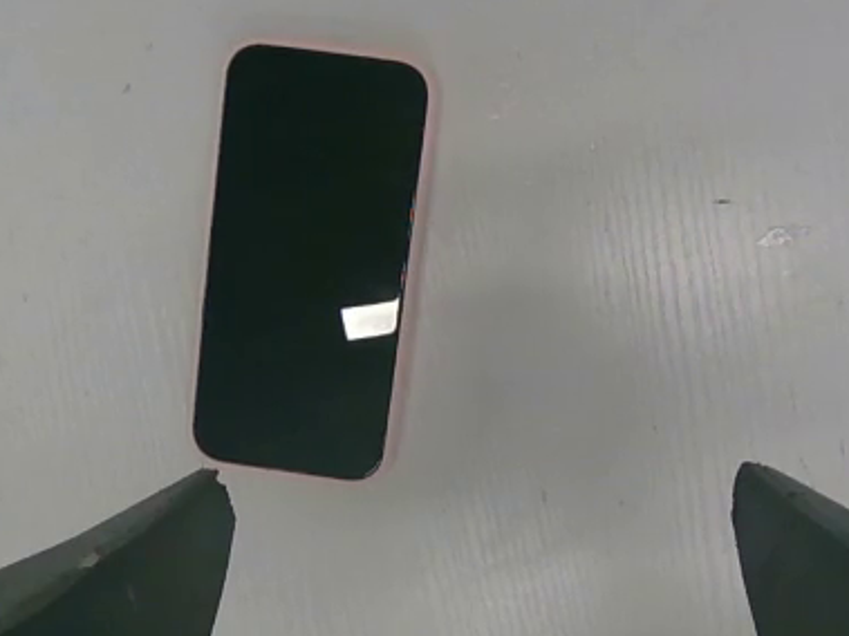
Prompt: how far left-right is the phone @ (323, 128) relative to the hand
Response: Left 5.6 centimeters

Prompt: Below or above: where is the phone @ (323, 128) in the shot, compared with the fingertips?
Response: Above

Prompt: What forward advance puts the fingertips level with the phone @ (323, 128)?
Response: 17.8 centimeters

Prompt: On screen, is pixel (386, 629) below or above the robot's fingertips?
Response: Below

